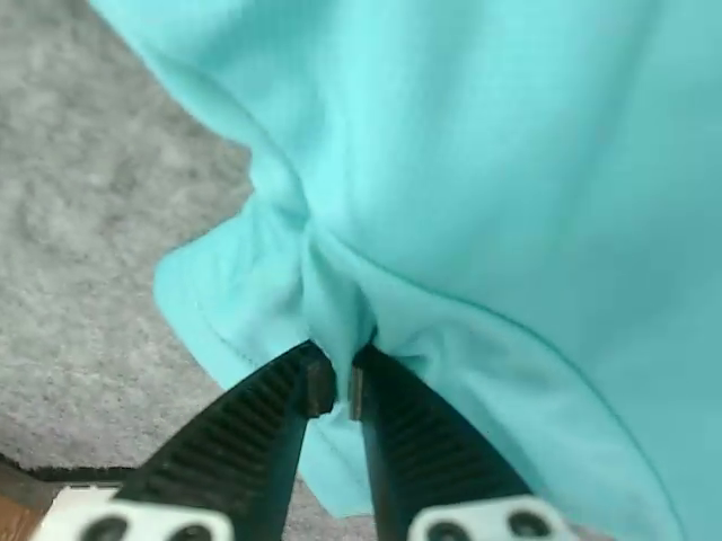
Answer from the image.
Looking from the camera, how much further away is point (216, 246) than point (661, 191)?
2.8 centimeters
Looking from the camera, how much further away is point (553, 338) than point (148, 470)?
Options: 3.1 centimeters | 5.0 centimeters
3.1 centimeters
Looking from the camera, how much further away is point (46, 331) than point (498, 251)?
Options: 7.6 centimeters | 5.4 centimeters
5.4 centimeters
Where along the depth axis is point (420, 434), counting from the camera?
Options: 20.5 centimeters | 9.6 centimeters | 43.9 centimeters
9.6 centimeters
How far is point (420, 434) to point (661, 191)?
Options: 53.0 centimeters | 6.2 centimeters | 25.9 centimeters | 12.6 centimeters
6.2 centimeters
